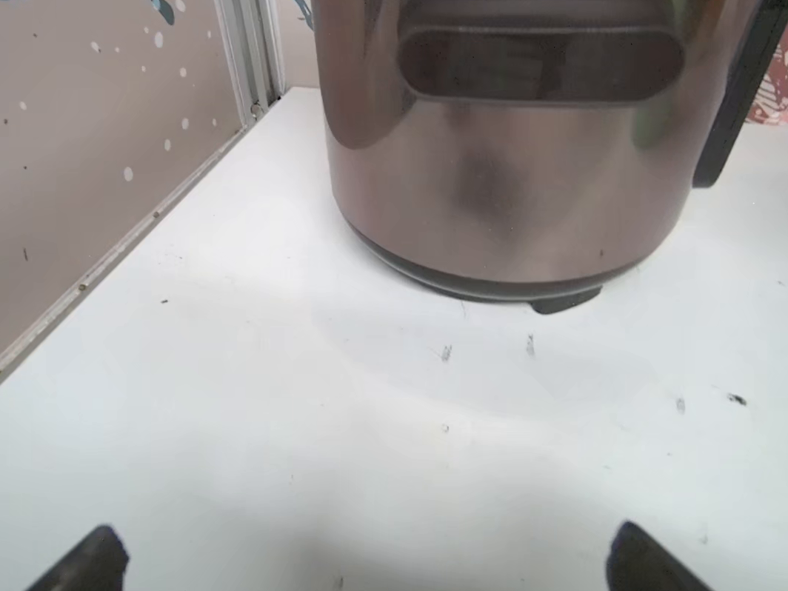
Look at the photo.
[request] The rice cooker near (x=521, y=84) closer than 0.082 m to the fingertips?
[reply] no
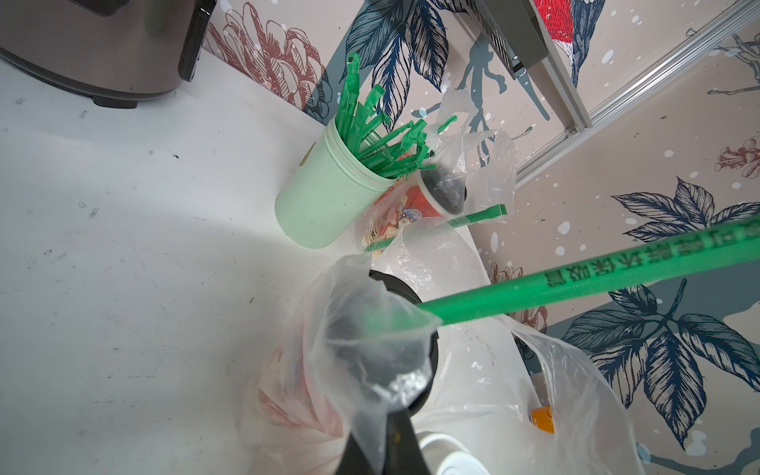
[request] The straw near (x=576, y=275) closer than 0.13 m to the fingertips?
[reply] yes
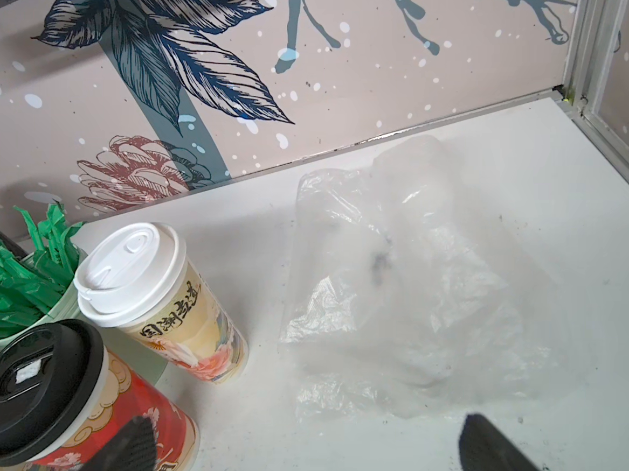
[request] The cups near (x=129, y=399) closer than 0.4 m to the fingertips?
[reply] yes
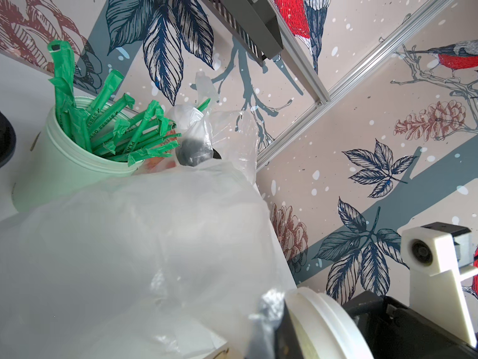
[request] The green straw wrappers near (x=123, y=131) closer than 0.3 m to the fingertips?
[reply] yes
